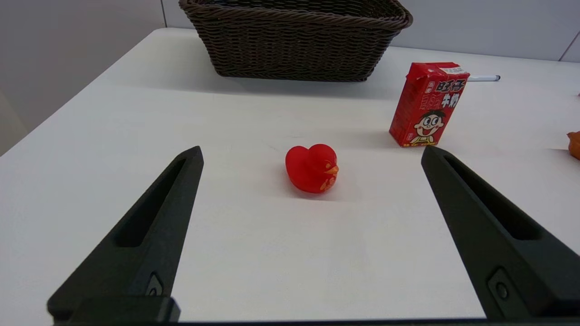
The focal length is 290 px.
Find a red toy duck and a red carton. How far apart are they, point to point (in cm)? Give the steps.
Red toy duck: at (311, 163), depth ≈ 24.5 cm
Red carton: at (436, 83), depth ≈ 27.8 cm
Gap in the image plane ≈ 14.4 cm
Depth gap = 27.8 - 24.5 = 3.3 cm
Distance = sqrt(gap in the image plane^2 + depth gap^2) = sqrt(14.4^2 + 3.3^2) = 14.8 cm
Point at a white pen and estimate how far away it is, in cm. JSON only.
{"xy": [476, 77], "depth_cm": 50.0}
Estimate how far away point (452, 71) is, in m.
0.280
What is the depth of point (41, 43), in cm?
54.6
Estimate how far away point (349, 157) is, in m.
0.307
